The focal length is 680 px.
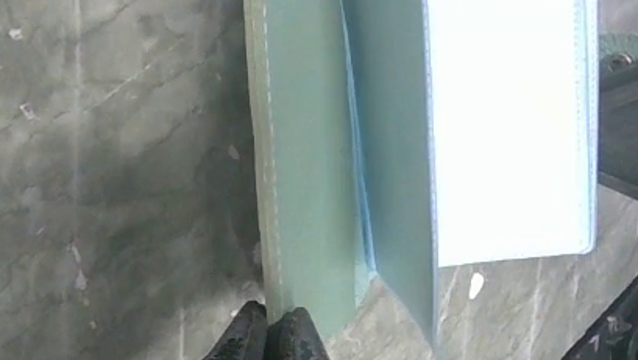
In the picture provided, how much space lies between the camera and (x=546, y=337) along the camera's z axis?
0.301 metres

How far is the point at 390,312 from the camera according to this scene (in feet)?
0.732

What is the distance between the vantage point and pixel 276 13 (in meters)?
0.149

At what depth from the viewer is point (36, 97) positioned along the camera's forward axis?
13.8cm

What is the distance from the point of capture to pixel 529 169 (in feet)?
0.623

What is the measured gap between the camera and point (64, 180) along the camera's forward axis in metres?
0.144

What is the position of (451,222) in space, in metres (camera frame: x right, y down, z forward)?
(0.037, 0.012, 0.190)

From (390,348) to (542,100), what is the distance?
0.310 feet

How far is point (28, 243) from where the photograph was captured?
140 mm

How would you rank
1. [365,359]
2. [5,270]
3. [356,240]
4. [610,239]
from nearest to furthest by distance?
[5,270], [356,240], [365,359], [610,239]

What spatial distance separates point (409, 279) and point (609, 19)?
0.188 metres

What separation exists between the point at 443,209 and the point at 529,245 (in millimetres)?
28

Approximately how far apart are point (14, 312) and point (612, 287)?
0.979 feet

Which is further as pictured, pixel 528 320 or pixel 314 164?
pixel 528 320

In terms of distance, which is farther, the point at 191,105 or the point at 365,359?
the point at 365,359

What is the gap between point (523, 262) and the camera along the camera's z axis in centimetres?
27.9

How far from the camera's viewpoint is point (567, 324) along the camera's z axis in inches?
12.30

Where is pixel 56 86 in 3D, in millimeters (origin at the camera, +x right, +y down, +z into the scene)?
(-55, -19, 141)

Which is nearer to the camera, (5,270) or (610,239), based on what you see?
(5,270)

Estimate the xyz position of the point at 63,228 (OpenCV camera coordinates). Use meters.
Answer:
(-0.055, 0.011, 0.145)

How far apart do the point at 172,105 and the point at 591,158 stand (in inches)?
4.52

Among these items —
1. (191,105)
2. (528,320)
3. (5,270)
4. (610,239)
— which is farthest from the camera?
(610,239)

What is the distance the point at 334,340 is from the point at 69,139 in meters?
0.103
